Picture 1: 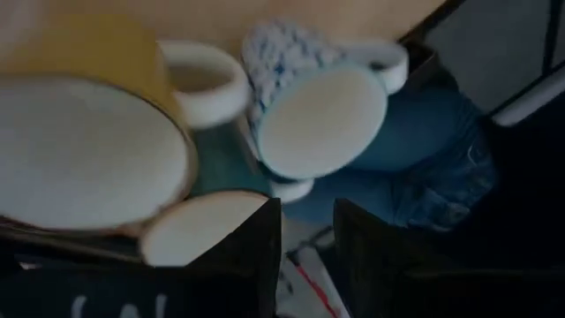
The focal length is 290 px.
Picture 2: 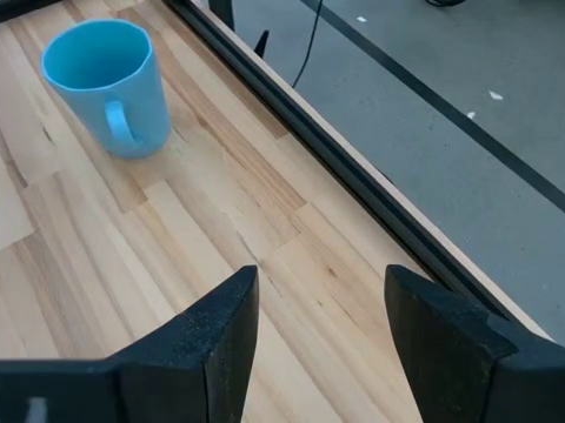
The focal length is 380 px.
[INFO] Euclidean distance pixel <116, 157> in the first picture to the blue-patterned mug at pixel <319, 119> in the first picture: 11.0 cm
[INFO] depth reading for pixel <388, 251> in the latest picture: 33.7 cm
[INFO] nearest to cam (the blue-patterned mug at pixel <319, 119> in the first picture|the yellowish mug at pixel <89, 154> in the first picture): the yellowish mug
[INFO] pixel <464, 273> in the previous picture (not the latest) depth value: 4.0 cm
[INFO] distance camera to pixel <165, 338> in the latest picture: 6.4 cm
